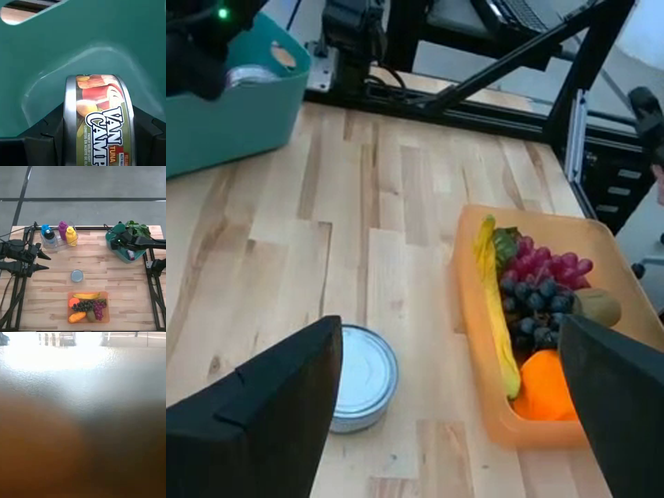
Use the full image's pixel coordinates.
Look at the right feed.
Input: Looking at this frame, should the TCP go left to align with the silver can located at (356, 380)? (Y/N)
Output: Y.
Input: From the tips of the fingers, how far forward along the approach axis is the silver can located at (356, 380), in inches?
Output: About 8.1 in.
